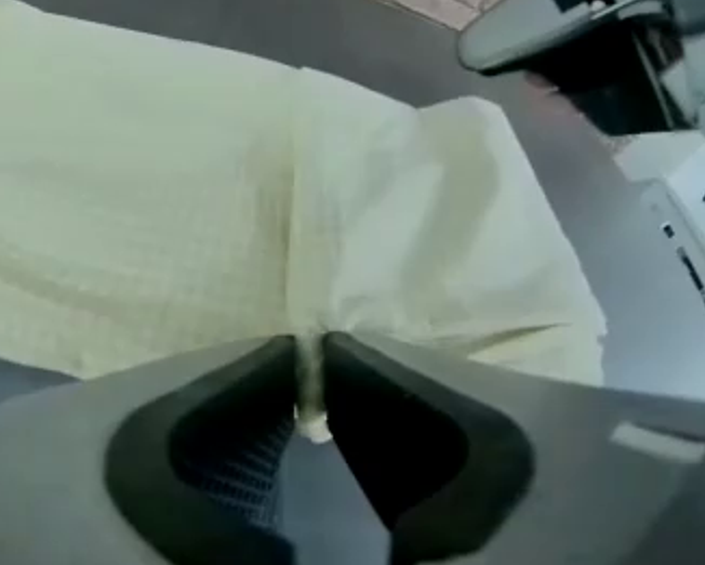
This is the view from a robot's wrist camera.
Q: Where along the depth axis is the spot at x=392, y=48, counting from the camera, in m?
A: It's roughly 0.333 m from the lens.
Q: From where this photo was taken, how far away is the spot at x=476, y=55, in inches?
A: Approximately 5.7 in.
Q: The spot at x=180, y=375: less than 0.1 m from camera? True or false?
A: True
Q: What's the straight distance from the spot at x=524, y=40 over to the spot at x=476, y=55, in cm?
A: Estimated: 3.0 cm.
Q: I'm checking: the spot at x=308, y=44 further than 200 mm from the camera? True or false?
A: True
